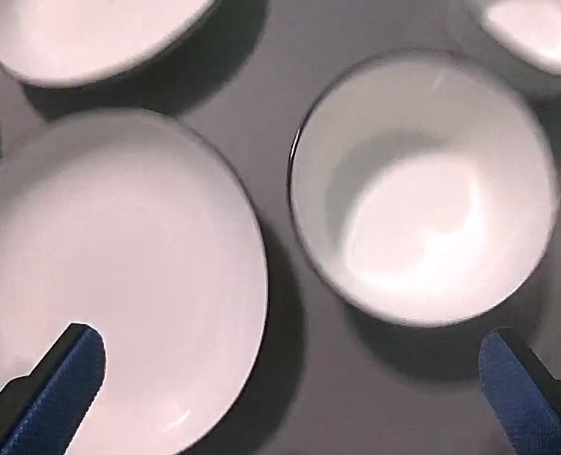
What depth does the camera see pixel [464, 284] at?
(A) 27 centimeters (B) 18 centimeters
B
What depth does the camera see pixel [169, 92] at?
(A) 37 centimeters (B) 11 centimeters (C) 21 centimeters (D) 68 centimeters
C
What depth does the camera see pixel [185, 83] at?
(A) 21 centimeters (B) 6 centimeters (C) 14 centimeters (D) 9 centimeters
A
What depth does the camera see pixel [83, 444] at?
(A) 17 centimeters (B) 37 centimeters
A
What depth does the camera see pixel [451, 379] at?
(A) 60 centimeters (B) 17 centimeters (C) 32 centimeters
B
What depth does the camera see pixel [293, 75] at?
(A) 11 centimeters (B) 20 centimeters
B
